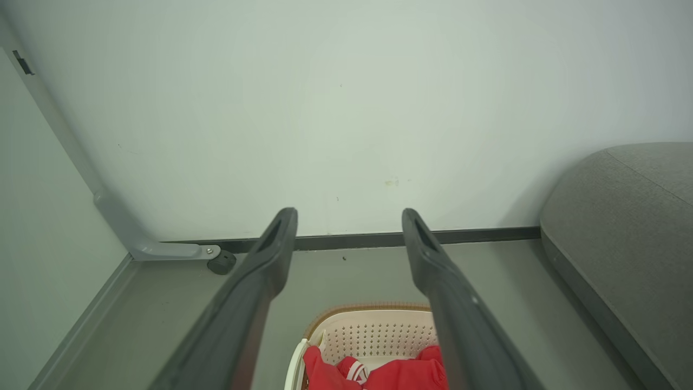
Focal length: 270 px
Distance (the basket near 373,333, the spot at 622,337): 0.46 metres
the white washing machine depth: not in view
